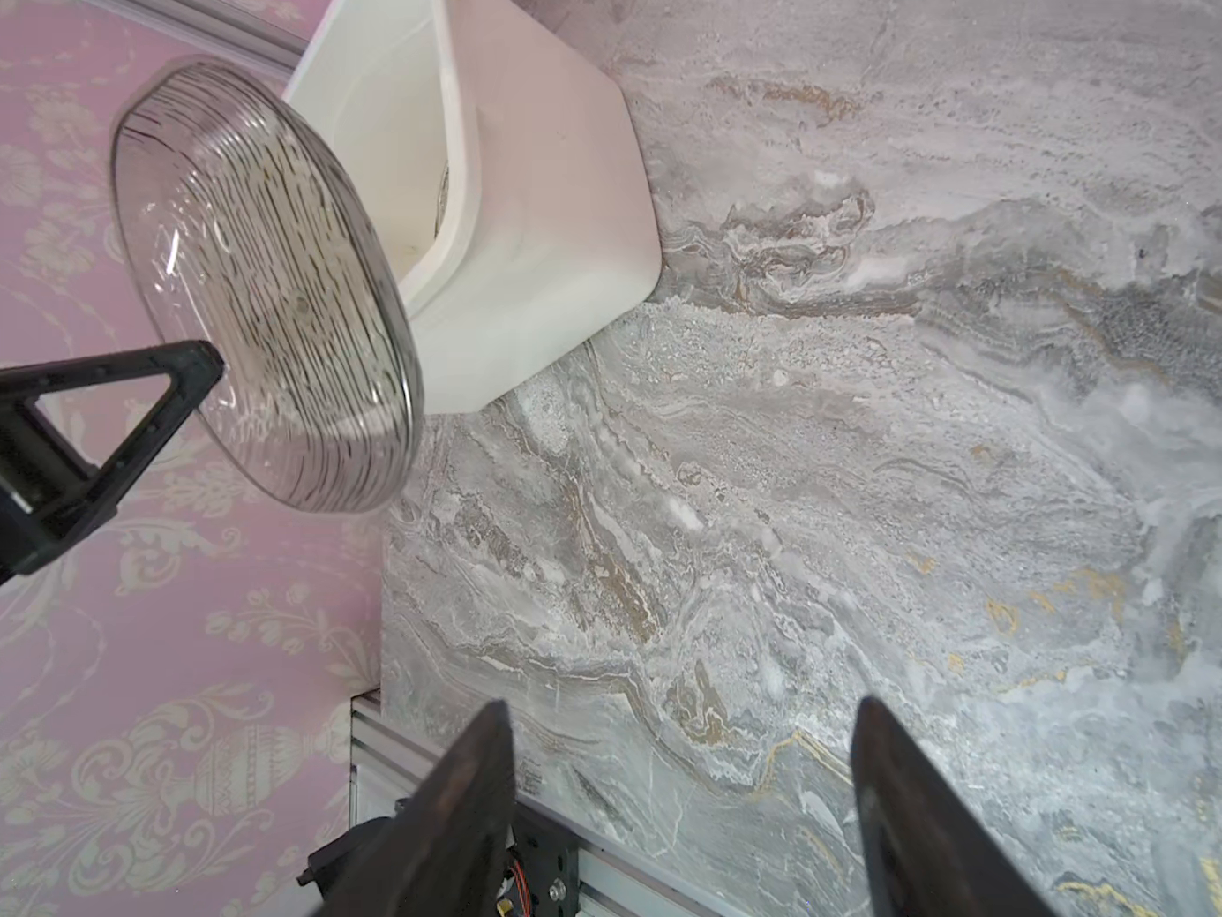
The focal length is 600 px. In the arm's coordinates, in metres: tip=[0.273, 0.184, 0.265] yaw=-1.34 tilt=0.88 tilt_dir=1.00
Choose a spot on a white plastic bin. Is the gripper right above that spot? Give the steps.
White plastic bin: pixel (511, 250)
Where the gripper would land: (1010, 554)
Offset right in the image: about -0.210 m
Offset up in the image: about 0.153 m
Image right, in the arm's axes = (cos(yaw), sin(yaw)) = (cos(-1.34), sin(-1.34)) = (0.229, -0.973)
Image up, in the arm's axes = (-sin(yaw), cos(yaw)) = (0.973, 0.229)
Move = offset right * image right + offset up * image up = -0.210 * (0.229, -0.973) + 0.153 * (0.973, 0.229) = (0.101, 0.239) m
Goal = tip + move = (0.273, 0.184) + (0.101, 0.239) = (0.374, 0.423) m
Length of the move = sqrt(0.101^2 + 0.239^2) = 0.259 m
Lined up (within 0.02 m)? 0.259 >= 0.02, so no
